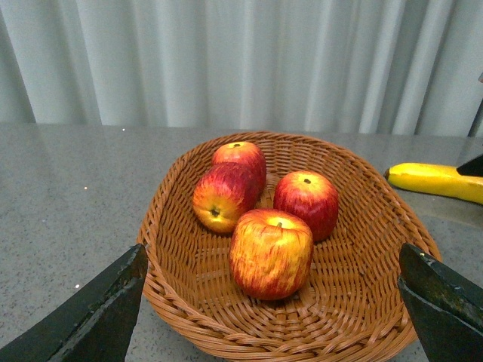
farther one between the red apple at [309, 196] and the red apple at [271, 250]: the red apple at [309, 196]
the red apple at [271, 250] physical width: 2.5 inches
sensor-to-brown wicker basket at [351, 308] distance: 9.7 inches
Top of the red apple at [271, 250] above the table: 3.2 inches
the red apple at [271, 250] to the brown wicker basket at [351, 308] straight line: 3.5 inches
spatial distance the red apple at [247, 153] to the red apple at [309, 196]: 3.9 inches
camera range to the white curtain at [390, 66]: 23.3 inches
